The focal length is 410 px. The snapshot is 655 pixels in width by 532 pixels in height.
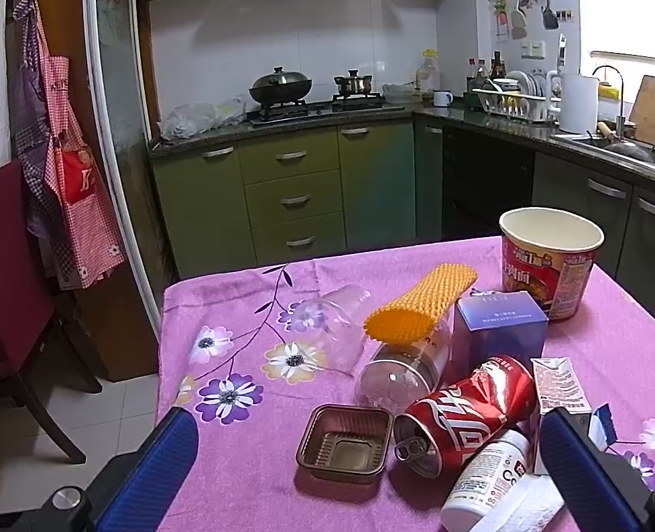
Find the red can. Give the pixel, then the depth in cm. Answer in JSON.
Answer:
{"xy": [464, 411], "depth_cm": 26.4}

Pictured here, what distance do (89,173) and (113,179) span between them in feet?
0.286

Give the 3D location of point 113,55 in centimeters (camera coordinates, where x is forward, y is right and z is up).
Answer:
(127.1, -82.6, 80.8)

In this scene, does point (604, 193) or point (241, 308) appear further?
point (604, 193)

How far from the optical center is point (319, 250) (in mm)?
2112

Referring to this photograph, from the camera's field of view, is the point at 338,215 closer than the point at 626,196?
No

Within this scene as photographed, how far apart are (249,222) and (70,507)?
1934 millimetres

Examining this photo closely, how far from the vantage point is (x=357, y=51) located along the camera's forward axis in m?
2.227

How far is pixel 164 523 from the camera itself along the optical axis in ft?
0.872

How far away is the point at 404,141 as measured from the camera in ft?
6.452

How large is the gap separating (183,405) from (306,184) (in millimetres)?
1641

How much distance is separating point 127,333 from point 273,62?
1627mm

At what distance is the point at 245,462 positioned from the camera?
0.322m

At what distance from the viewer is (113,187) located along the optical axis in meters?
1.180

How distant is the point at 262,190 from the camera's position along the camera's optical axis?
1.902 meters

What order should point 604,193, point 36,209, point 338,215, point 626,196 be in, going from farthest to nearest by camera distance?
point 338,215 → point 36,209 → point 604,193 → point 626,196

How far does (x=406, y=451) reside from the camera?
275 millimetres

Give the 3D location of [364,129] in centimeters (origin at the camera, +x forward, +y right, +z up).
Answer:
(190.0, 16.6, 65.5)
